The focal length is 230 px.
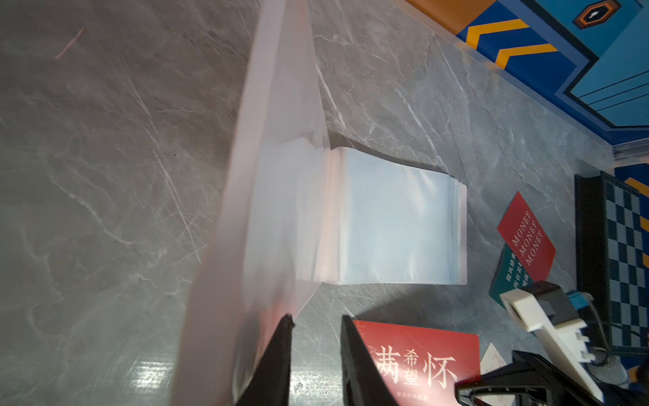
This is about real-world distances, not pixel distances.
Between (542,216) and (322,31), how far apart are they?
49.4 centimetres

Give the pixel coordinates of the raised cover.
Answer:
(266, 176)

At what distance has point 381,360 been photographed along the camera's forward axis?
25.1 centimetres

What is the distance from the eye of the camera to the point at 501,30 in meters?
0.40

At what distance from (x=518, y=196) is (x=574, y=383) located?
28.1 centimetres

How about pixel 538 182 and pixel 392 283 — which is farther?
pixel 538 182

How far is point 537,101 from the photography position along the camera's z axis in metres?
0.46

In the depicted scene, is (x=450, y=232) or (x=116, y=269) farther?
(x=450, y=232)

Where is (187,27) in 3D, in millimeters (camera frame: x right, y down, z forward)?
(-138, -171, 241)

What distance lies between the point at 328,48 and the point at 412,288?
0.32 metres

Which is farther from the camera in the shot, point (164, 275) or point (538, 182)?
point (538, 182)

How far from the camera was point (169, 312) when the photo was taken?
21.1 cm

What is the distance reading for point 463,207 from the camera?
358 millimetres

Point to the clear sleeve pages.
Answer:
[393,218]

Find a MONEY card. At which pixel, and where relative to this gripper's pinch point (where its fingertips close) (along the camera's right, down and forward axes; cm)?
[527,239], offset (37.1, 1.6, 30.6)

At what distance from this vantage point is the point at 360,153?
292mm

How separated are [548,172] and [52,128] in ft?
2.39

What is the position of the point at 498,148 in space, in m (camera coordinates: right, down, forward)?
(0.320, -0.084, 0.402)

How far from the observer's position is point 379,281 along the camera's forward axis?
270mm

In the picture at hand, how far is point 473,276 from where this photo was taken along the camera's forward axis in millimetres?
351
